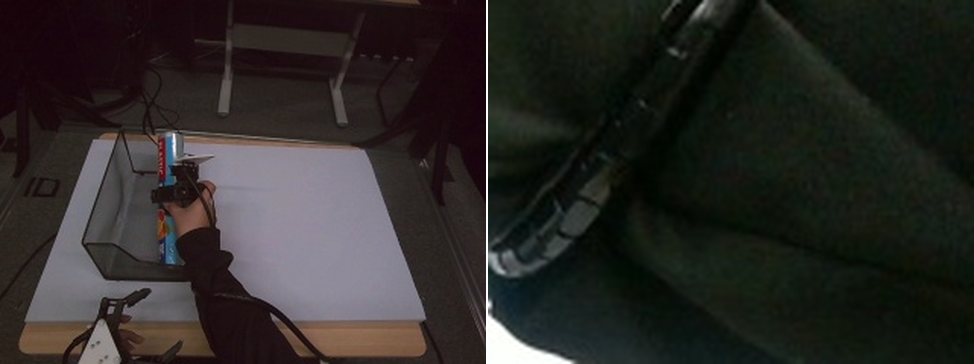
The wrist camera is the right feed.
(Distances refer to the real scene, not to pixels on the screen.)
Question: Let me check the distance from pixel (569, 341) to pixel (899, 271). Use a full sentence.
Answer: Going straight from pixel (569, 341) to pixel (899, 271) covers 0.080 m.

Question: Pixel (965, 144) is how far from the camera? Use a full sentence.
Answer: The camera's distance to pixel (965, 144) comes out to 0.154 m.

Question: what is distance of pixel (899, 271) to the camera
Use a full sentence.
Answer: The distance between the lens and pixel (899, 271) is 0.157 m.

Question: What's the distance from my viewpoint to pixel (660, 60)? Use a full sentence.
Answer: The image puts pixel (660, 60) at a depth of 0.153 m.

